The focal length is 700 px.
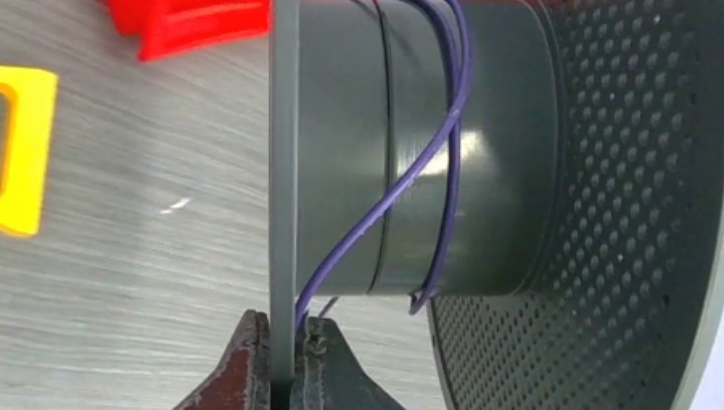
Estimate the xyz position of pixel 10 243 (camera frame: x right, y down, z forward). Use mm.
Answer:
(-195, 21, 370)

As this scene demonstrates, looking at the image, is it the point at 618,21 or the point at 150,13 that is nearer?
the point at 618,21

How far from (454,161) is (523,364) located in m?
0.06

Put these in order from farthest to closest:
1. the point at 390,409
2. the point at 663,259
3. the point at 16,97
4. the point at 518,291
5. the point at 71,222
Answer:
the point at 71,222 → the point at 16,97 → the point at 518,291 → the point at 663,259 → the point at 390,409

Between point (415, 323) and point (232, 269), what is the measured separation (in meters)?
0.20

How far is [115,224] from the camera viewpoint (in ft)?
1.38

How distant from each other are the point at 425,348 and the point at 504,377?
1.433 feet

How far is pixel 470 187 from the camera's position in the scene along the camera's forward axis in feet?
0.56

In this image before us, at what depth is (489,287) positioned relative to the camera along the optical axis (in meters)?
0.18

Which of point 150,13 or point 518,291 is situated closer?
point 518,291

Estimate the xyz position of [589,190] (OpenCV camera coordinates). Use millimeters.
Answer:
(49, -3, 155)

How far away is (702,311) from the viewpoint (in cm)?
12.0

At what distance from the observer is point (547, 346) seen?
0.17 metres

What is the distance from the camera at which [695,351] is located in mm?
122

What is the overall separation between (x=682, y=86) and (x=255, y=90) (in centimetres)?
43.0

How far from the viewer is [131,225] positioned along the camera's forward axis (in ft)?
1.40

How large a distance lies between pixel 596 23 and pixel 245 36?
0.38m

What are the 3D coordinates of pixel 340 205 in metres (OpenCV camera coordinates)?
(-0.005, 0.000, 0.161)

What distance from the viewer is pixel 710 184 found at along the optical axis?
11.7 cm

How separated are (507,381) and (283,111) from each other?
0.396 feet

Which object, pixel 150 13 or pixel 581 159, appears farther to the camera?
pixel 150 13

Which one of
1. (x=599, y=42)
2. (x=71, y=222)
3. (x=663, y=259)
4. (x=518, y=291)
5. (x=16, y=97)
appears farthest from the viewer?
(x=71, y=222)

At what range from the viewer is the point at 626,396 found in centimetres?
13.9
